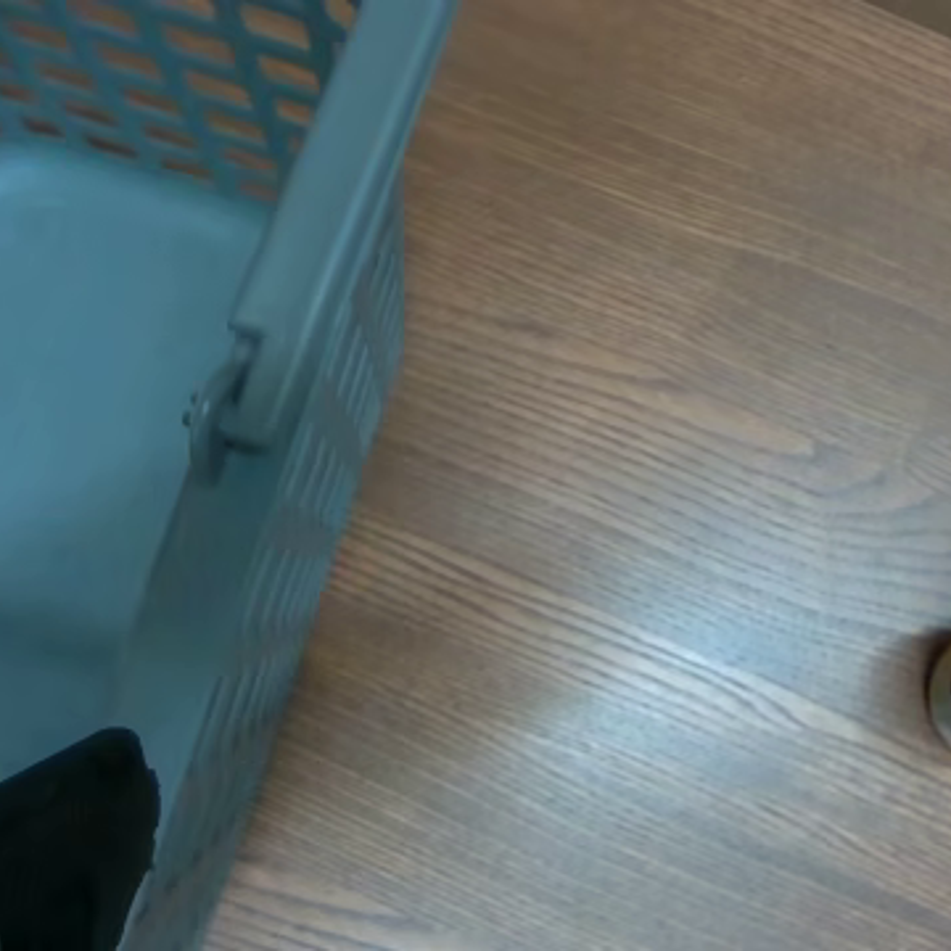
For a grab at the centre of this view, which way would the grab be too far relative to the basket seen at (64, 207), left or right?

Right

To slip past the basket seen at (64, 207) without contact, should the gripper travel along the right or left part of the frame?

Right

